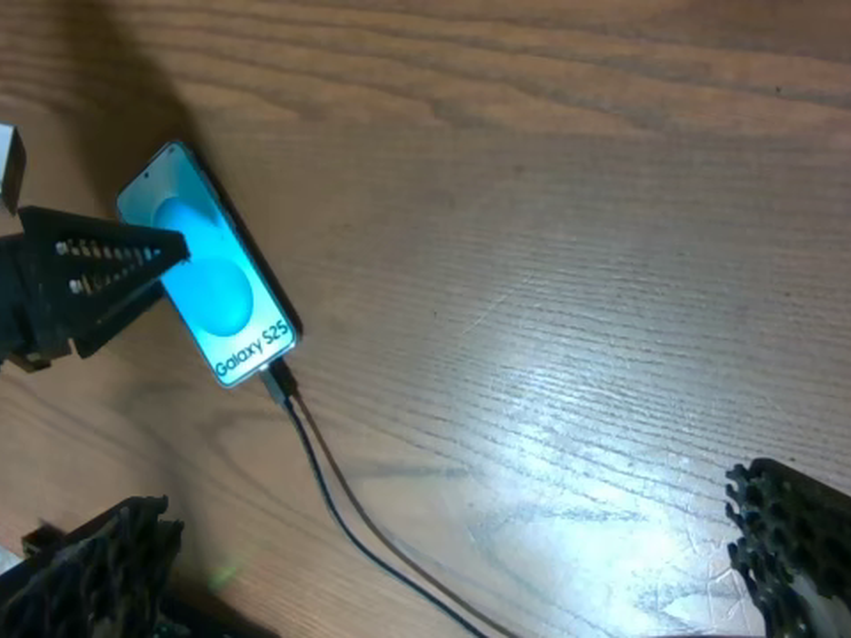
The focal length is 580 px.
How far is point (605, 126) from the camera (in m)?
0.247
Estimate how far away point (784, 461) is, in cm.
24.6
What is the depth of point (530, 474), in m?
0.303
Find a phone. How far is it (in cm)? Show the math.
Position in the image: (218, 291)
Endpoints: (147, 167), (265, 365)
Size in the image = √((265 - 147)² + (365 - 167)²) = 230 px
Physical size ≈ 14.5 cm
Distance = focal length · physical size / size in the image = 580 · 14.5 / 230 = 36.6 cm
